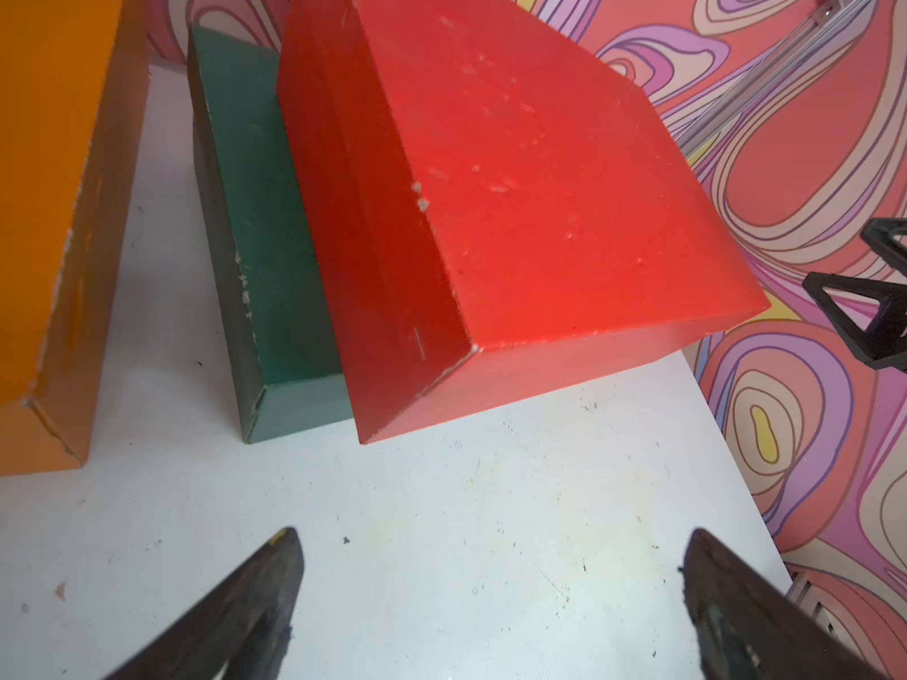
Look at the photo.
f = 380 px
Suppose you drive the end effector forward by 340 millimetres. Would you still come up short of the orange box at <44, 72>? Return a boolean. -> false
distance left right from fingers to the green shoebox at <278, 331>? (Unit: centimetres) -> About 10.8 centimetres to the left, I think.
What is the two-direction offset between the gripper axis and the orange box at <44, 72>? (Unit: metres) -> Shift 0.221 metres to the left and 0.112 metres up.
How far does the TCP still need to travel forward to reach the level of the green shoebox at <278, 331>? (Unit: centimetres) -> 11.6 centimetres more.
